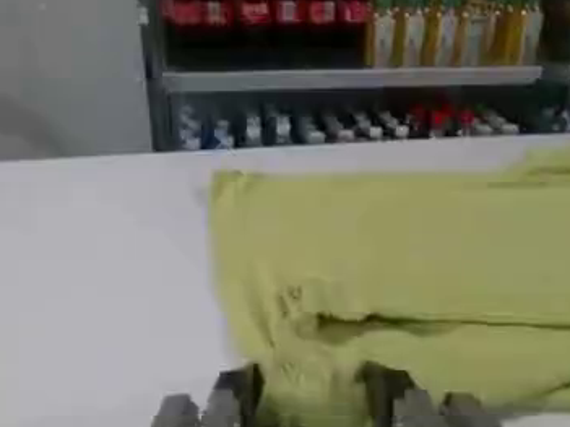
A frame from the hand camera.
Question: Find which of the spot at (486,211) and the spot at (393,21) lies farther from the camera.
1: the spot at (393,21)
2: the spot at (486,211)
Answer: 1

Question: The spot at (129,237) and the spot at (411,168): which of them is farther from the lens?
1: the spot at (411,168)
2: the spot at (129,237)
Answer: 1

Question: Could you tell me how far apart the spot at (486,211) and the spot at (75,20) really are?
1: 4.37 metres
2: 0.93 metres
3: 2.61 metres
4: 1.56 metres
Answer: 4

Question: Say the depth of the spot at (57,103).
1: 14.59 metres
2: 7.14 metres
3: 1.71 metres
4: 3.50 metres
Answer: 3

